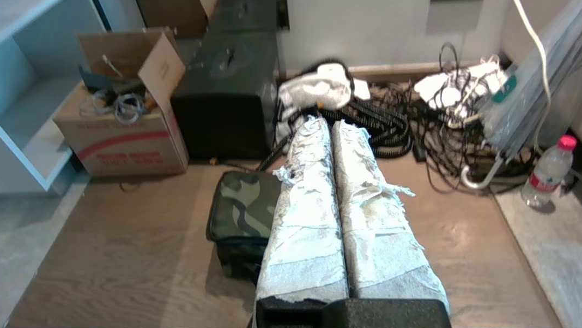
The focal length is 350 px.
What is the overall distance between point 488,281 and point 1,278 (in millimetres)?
1167

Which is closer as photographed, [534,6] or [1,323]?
[1,323]

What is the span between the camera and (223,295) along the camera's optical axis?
81.7cm

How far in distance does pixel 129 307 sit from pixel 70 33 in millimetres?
965

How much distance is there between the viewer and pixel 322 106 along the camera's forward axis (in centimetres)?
115.3

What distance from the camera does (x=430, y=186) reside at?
3.232ft

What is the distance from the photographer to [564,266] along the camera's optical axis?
0.795 meters

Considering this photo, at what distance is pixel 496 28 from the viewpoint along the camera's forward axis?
119.8 cm

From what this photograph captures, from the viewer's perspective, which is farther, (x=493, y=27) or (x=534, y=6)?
(x=493, y=27)

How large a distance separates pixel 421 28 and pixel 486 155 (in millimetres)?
497

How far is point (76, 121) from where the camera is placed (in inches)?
37.46

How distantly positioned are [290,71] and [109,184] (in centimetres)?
73.0

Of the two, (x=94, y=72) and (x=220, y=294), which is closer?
(x=220, y=294)

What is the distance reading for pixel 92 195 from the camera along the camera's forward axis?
1.070 m

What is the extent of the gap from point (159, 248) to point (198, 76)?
0.482m

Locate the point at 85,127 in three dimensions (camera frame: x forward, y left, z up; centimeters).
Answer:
(96.3, 55.8, 9.8)

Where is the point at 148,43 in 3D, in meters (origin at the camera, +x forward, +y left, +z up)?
(1.048, 0.425, 0.359)

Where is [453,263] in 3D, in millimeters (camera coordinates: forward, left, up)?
(821, -382, -234)

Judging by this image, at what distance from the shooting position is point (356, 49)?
1.268m

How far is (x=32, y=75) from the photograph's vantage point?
4.318 ft

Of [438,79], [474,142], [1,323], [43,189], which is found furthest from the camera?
[438,79]

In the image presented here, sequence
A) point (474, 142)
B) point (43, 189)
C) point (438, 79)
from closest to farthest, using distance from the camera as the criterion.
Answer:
1. point (43, 189)
2. point (474, 142)
3. point (438, 79)

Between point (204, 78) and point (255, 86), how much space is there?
0.524 feet
